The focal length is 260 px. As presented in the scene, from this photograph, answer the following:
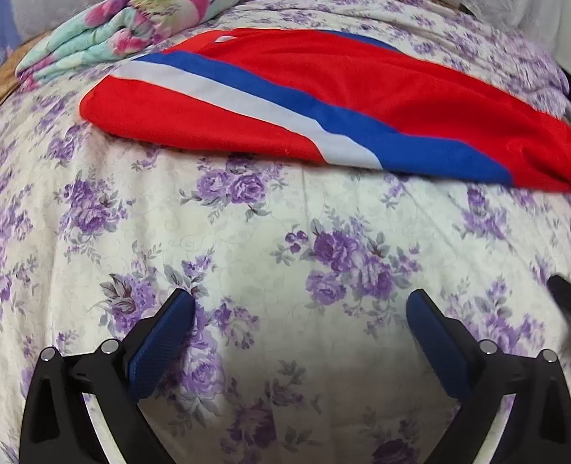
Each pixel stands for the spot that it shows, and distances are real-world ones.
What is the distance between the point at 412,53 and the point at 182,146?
1.377 ft

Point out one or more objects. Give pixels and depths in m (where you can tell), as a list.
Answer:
- folded floral quilt [133,26]
- floral bedspread [259,239]: 0.113 m

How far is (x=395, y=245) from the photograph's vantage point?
0.377 ft

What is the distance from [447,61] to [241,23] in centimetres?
38.1

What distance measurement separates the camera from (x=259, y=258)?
10.8 centimetres

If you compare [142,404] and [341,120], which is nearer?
[142,404]

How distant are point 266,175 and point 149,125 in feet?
0.258

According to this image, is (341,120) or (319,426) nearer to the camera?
(319,426)

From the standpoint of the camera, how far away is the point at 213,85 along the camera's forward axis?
147 millimetres

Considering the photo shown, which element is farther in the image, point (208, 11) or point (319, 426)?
point (208, 11)

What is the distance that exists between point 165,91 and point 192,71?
2.7 cm

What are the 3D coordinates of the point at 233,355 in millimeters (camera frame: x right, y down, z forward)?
(-20, 46, 87)

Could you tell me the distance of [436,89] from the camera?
0.513 ft

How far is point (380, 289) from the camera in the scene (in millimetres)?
103

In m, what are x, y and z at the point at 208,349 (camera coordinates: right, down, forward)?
(-0.030, 0.045, 0.088)

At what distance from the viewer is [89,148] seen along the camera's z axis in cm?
12.4

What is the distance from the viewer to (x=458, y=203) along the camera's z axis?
0.131 meters

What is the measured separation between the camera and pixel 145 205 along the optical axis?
0.381 ft
